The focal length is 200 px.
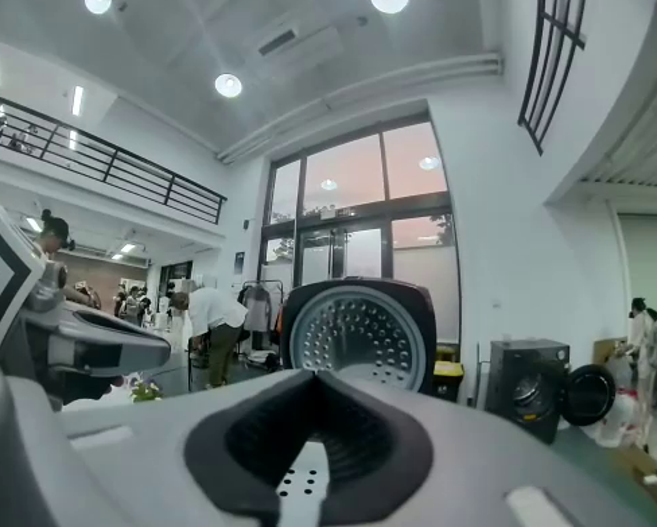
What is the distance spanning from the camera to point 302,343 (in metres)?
0.33

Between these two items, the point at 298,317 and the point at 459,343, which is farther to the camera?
the point at 459,343

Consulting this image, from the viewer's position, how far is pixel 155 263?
529.7 centimetres

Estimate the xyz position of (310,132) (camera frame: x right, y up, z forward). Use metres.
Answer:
(-0.333, 2.597, 3.645)

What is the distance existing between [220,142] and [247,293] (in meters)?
3.75

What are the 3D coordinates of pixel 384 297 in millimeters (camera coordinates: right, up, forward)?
(80, -48, 282)

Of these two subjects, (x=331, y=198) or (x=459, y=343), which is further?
(x=331, y=198)

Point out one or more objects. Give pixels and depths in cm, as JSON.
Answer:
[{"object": "lid", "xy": [360, 324], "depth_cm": 29.9}]

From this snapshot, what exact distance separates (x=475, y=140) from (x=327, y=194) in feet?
8.21

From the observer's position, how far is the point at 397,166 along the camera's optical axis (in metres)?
3.08

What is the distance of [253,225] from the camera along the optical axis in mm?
3944

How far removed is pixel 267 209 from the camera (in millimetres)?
4233

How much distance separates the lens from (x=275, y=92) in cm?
306.9

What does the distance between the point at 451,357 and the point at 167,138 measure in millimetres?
6414

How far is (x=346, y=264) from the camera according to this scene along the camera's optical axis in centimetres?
316.1

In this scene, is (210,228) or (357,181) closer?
(357,181)

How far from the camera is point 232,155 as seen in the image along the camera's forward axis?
14.223 feet

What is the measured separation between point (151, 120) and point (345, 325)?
5443mm
